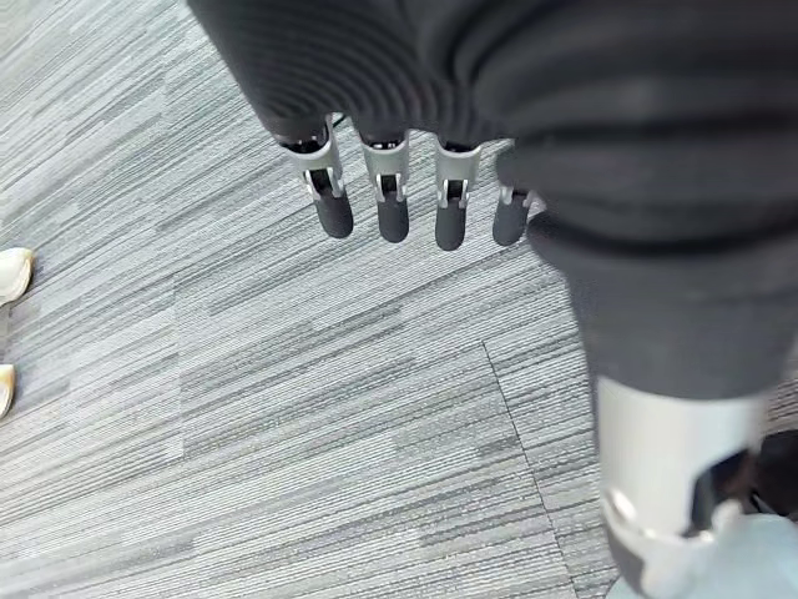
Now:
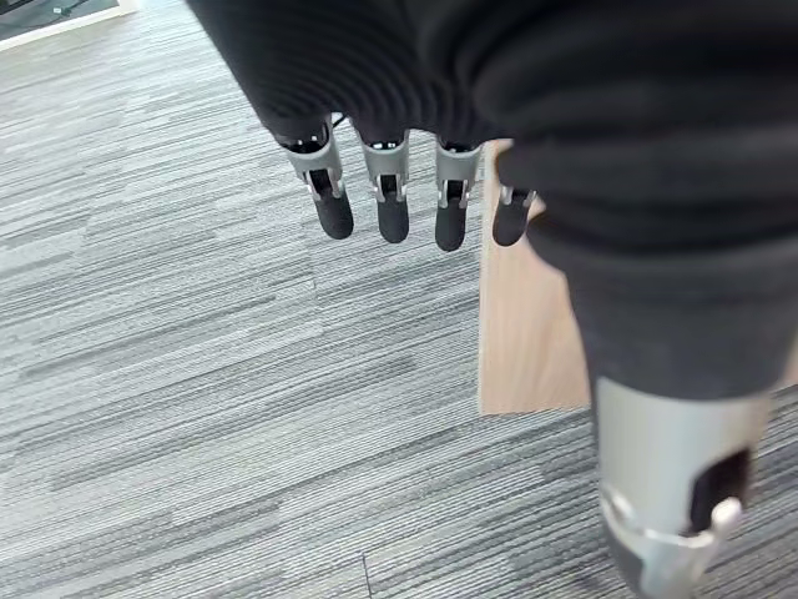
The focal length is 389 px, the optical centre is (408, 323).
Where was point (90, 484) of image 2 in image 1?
[239, 307]
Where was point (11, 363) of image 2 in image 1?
[146, 222]
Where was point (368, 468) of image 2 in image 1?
[478, 270]
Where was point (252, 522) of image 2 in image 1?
[378, 324]
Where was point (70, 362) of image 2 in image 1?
[192, 213]
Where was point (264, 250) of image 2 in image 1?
hidden
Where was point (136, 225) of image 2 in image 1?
[208, 72]
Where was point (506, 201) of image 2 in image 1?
on the gripper
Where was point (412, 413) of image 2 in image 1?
hidden
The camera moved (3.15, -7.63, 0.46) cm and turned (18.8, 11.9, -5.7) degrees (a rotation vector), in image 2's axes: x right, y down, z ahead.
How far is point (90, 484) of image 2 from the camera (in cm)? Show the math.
Same point in image 1: (239, 307)
Lens distortion: small
With the camera's turn undone = (239, 307) rotated by (-18.8, -11.9, 5.7) degrees = (119, 420)
Disparity in y = 420 − 484 = -64 px
Pixels from centre = 420 − 323 = 97 px
Depth = (focal length × move down − pixels from centre × move ahead) / disparity = (389 × (-7.63) − 97 × 0.46) / (-64) = (-2968.07 − 44.62) / (-64) = -3012.69 / (-64) = 47.1 cm
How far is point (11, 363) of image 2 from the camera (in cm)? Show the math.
Same point in image 1: (146, 222)
Lens distortion: small
With the camera's turn undone = (146, 222) rotated by (-18.8, -11.9, 5.7) degrees = (31, 313)
Disparity in y = 313 − 363 = -50 px
Pixels from centre = 313 − 323 = -10 px
Depth = (focal length × move down − pixels from centre × move ahead) / disparity = (389 × (-7.63) − (-10) × 0.46) / (-50) = (-2968.07 − (-4.6)) / (-50) = -2963.47 / (-50) = 59.3 cm
